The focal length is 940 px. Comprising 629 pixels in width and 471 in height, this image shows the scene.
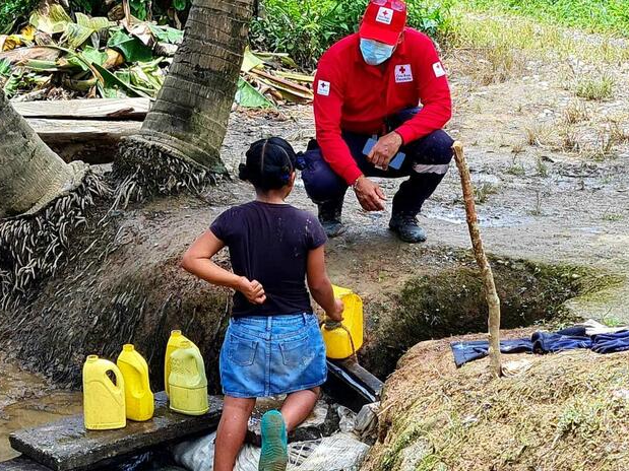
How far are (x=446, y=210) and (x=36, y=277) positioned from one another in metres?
2.73

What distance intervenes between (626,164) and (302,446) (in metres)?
4.99

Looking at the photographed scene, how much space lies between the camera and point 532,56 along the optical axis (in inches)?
457

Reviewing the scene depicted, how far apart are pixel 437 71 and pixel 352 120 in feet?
1.71

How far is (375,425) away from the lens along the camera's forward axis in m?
3.78

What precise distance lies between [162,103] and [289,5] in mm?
6931

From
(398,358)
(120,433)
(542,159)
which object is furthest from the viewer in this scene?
(542,159)

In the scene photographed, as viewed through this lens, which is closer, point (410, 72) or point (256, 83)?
point (410, 72)

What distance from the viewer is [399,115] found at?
508 centimetres

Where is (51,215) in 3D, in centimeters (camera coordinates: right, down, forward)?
(-161, -12, 574)

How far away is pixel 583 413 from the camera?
284 cm

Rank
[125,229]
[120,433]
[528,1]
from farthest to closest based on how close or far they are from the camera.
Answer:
[528,1] → [125,229] → [120,433]

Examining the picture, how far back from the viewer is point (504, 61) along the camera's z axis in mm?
11276

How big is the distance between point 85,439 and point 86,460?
0.43 ft

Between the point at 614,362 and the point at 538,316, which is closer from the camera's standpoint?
the point at 614,362

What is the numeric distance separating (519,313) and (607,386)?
6.32ft

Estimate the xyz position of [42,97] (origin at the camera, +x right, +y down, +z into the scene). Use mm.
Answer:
(-2804, -1418, 9678)

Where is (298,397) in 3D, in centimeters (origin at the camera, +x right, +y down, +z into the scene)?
(-7, 65, 377)

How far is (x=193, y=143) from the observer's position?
5991 mm

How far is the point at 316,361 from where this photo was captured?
12.3 feet

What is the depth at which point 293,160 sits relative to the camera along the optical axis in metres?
3.64

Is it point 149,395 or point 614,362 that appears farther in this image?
point 149,395

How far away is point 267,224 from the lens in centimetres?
359
